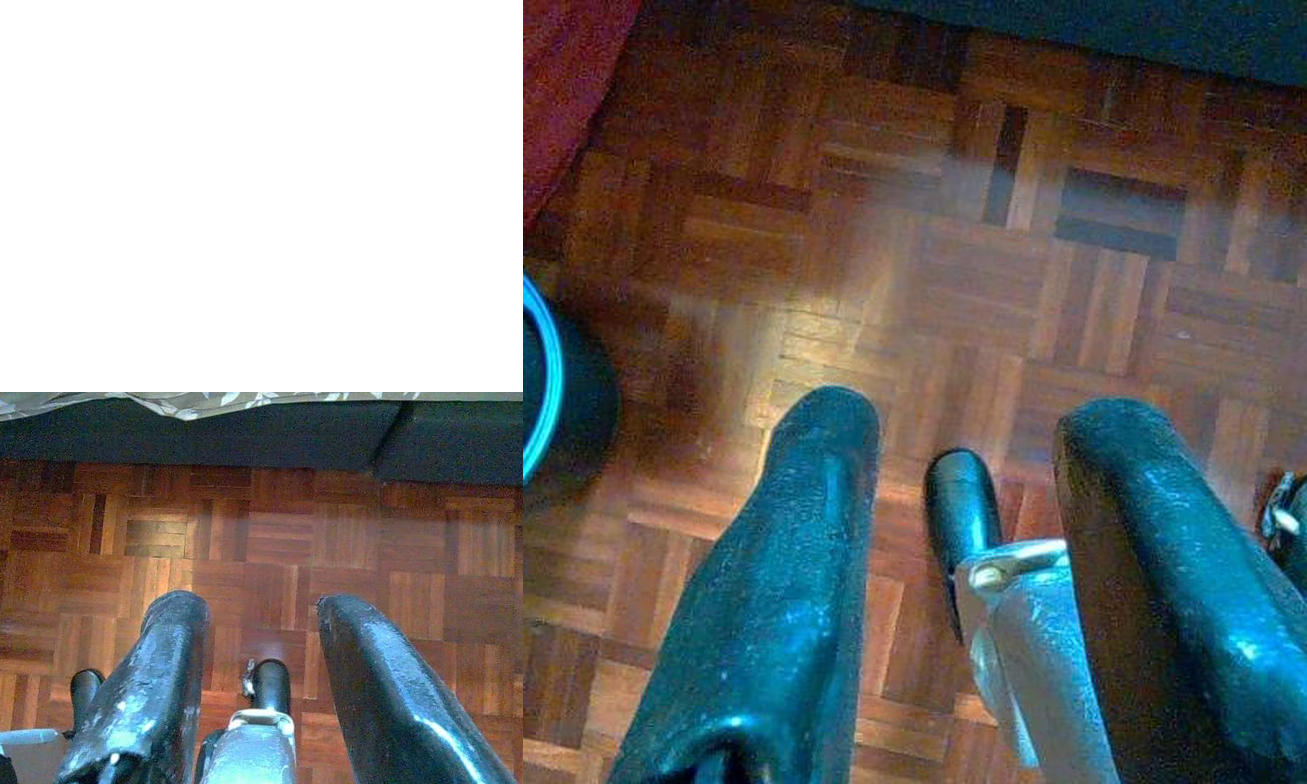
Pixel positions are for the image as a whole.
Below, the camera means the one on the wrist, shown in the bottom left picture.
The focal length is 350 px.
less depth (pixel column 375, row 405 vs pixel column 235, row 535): pixel column 375, row 405
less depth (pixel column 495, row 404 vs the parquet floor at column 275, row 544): pixel column 495, row 404
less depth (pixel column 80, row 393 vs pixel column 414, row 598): pixel column 80, row 393
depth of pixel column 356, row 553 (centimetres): 70.0
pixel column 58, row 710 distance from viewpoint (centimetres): 68.9
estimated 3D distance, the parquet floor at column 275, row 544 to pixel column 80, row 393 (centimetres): 40.7
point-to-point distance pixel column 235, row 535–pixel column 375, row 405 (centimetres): 34.5
